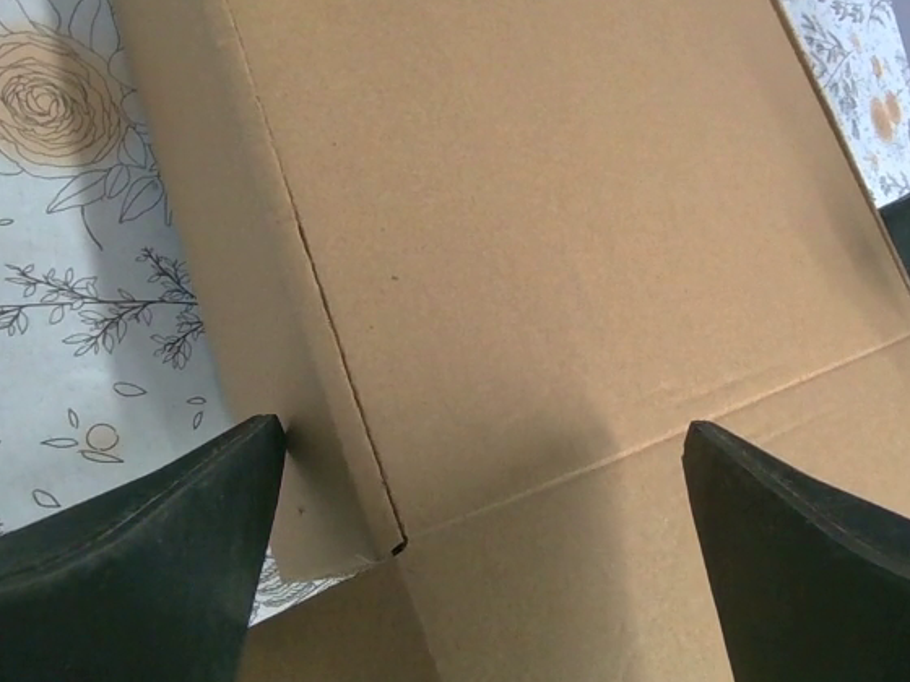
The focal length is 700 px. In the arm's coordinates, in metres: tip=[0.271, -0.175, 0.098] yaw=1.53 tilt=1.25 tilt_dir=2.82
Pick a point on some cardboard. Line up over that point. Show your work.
Cardboard: pixel (530, 226)
Going straight down, the gripper lands at: (487, 431)
Offset right in the image ≈ 0.011 m
Offset up in the image ≈ 0.050 m
Image right, in the arm's axes = (cos(yaw), sin(yaw)) = (cos(1.53), sin(1.53)) = (0.041, 0.999)
Image up, in the arm's axes = (-sin(yaw), cos(yaw)) = (-0.999, 0.041)
Move = offset right × image right + offset up × image up = 0.011 × (0.041, 0.999) + 0.050 × (-0.999, 0.041) = (-0.049, 0.013) m
New position = tip + move = (0.271, -0.175) + (-0.049, 0.013) = (0.222, -0.162) m
Length of the move = √((-0.049)² + 0.013²) = 0.051 m
Already lined up (within 0.02 m)? 0.051 ≥ 0.02, so no
